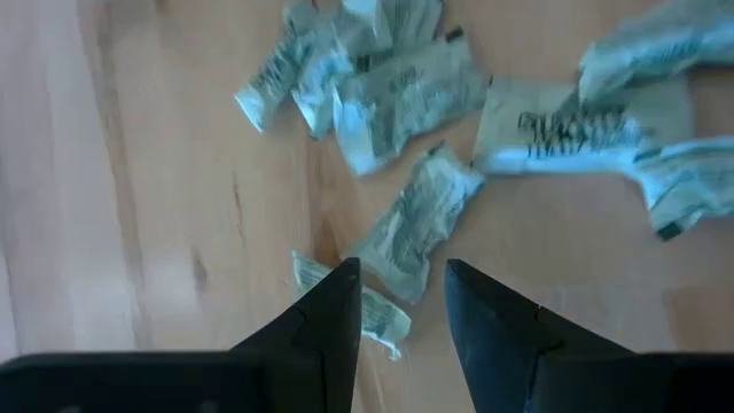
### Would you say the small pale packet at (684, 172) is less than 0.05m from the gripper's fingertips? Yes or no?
No.

